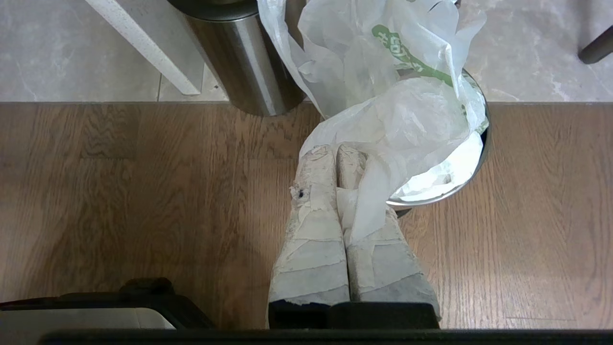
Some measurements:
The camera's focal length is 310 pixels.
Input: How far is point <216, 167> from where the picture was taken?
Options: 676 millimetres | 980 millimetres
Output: 676 millimetres
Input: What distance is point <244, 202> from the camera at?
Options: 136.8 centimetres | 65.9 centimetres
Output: 65.9 centimetres
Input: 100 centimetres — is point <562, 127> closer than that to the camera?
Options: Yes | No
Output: Yes
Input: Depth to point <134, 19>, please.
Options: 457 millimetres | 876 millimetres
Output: 457 millimetres
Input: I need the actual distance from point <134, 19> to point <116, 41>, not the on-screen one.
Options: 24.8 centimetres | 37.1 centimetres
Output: 37.1 centimetres
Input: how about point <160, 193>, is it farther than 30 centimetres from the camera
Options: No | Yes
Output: Yes
